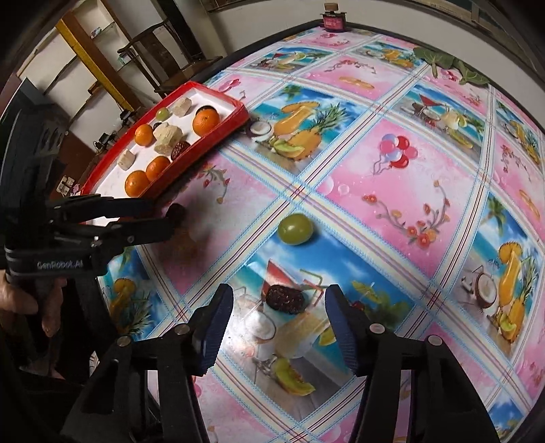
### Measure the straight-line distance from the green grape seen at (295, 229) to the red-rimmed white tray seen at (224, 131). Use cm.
Approximately 14.7 centimeters.

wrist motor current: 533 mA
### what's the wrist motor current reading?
533 mA

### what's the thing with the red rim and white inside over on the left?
it's a tray holding orange fruits and some other small items.

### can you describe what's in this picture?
two black robot grippers are working over a table with a colorful fruit-print tablecloth, where small round fruits lie loose and more sit in a tray.

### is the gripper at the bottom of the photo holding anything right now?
no, its fingers look empty

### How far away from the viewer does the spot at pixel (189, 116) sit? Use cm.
Approximately 27.0 centimeters.

